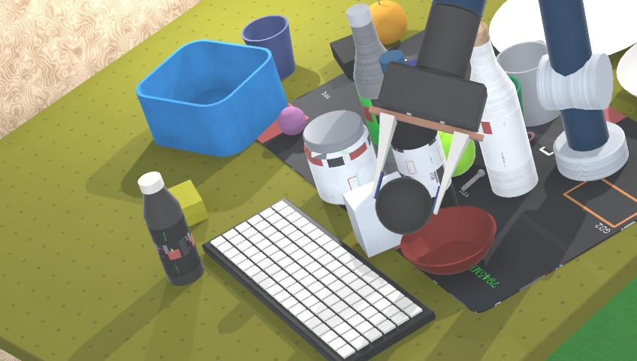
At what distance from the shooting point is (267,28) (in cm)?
277.5

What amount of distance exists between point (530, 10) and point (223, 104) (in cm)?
47.5

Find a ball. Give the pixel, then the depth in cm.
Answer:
(291, 120), 259.2 cm

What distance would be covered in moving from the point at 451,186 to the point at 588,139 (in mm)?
179

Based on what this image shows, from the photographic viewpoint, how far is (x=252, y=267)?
2.360 m

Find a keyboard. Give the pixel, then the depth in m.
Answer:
(318,283), 2.294 m

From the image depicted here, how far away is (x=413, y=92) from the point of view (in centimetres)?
185.5

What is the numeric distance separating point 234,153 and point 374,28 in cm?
33.6

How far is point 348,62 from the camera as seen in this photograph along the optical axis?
2.692 m

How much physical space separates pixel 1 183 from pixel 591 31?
0.871 meters

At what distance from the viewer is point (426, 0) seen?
283.7 centimetres

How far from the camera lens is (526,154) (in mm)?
2337

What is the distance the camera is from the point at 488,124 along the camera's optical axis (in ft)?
7.548

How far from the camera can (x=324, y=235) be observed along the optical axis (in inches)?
93.66

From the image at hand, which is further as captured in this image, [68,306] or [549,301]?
[68,306]

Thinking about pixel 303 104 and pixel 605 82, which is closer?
pixel 605 82

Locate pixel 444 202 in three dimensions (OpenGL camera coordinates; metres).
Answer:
(0.156, -0.028, -2.343)

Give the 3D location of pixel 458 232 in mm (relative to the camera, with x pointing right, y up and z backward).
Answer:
(171, -64, -2309)

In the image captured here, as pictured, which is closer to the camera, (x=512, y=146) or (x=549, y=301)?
(x=549, y=301)
